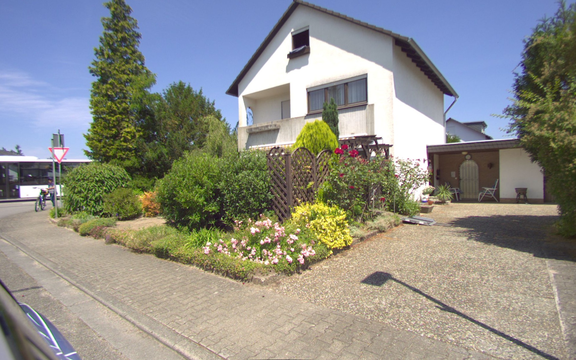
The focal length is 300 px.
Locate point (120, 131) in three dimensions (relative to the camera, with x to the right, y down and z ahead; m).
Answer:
(-9.82, -2.77, 18.05)

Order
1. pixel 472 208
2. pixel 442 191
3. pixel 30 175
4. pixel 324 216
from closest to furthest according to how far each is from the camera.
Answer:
pixel 324 216, pixel 472 208, pixel 442 191, pixel 30 175

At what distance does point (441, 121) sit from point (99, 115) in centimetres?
1935

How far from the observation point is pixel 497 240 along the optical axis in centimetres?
613

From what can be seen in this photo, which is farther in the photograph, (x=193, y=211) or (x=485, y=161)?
(x=485, y=161)

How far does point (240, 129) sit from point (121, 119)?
7.26 meters

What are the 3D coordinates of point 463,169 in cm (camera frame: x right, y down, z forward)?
(952, -48, 1588)

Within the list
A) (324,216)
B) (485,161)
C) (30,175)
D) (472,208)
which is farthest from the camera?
(30,175)

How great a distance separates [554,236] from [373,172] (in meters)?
3.89

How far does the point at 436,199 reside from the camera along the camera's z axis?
14305mm

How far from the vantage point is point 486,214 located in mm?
10087

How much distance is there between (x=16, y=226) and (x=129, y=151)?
7.63m

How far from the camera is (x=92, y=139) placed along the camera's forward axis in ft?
54.9

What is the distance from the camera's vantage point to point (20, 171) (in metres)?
23.2

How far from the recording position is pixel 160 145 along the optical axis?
17.8 meters

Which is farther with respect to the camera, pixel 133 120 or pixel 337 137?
pixel 133 120

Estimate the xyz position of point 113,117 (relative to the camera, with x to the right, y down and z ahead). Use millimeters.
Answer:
(-9625, -3386, 16909)

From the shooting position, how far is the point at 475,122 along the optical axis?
41.3 meters

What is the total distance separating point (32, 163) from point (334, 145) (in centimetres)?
2472

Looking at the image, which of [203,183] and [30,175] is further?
[30,175]

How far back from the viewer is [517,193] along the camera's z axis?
13.2m

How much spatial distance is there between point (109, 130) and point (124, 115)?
1.21 meters

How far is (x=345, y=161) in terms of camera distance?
6771 mm
